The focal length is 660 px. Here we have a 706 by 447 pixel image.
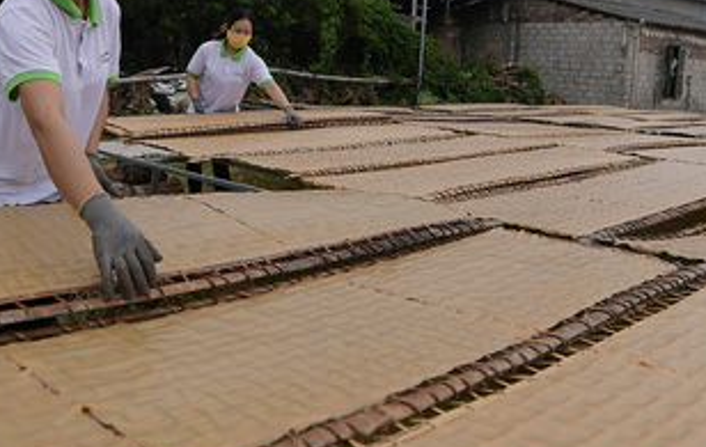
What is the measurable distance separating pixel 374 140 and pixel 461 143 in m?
0.46

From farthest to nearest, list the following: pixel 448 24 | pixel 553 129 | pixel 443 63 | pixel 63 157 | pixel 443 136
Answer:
pixel 448 24 > pixel 443 63 > pixel 553 129 > pixel 443 136 > pixel 63 157

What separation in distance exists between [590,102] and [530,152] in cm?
1114

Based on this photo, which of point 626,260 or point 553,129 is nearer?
point 626,260

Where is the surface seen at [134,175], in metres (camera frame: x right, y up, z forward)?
(-1.36, 0.31, 4.12)

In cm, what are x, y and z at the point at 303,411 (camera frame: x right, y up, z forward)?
(-6, -22, 82)

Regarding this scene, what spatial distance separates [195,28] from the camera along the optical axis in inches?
407

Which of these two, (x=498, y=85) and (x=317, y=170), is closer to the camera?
(x=317, y=170)

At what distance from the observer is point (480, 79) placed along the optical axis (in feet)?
40.8

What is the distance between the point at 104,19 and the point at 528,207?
4.31 ft

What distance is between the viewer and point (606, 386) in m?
0.90

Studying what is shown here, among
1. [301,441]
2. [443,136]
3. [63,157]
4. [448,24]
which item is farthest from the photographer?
[448,24]

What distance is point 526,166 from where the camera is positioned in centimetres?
268

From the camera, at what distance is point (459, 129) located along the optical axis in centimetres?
382

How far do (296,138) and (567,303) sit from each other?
2.05 meters

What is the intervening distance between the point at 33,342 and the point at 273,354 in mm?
337

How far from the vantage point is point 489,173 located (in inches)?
97.9

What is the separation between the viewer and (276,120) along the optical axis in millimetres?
3381

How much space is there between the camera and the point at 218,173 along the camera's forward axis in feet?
11.4

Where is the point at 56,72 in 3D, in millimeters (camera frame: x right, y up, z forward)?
(-609, 313, 1337)

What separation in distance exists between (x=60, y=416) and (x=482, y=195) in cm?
158

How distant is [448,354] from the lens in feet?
3.22
